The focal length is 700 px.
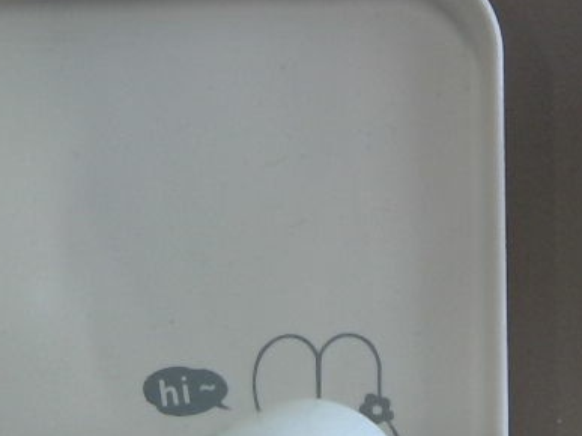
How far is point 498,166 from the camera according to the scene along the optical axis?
0.213 metres

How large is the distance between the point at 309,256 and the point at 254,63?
0.066 meters

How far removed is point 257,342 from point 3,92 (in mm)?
122

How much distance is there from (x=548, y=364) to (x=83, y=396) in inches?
6.04

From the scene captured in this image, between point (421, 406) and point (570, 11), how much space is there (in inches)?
5.32

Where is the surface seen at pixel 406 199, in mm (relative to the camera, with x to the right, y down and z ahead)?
(37, -6, 221)

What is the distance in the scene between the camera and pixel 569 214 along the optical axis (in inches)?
8.38

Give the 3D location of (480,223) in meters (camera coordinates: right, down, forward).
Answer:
(0.060, 0.002, 0.216)

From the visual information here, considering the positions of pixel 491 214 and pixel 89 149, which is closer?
pixel 491 214

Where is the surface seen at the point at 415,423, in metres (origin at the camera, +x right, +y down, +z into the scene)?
(0.040, 0.066, 0.221)

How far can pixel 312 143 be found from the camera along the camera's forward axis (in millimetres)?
227

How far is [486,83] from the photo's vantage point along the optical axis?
0.694 feet

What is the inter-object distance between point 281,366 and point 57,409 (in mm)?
78

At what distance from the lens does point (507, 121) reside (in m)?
0.217

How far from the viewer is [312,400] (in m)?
0.226

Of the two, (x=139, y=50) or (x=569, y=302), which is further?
(x=139, y=50)

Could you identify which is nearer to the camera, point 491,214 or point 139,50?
point 491,214

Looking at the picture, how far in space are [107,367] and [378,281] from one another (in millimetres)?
95

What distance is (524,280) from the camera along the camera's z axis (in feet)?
0.708

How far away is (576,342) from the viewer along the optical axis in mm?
213

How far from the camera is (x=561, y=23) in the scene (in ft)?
0.699
